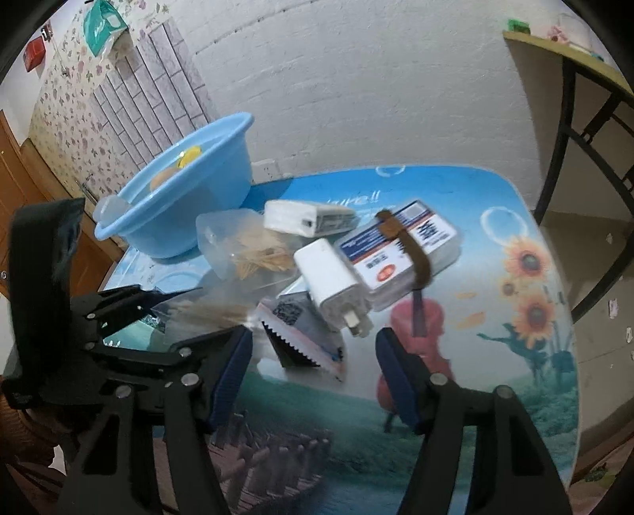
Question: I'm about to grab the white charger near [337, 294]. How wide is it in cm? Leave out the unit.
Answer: 2.6

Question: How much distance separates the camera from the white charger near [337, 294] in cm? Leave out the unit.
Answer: 12.4

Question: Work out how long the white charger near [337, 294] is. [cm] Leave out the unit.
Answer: 6.6

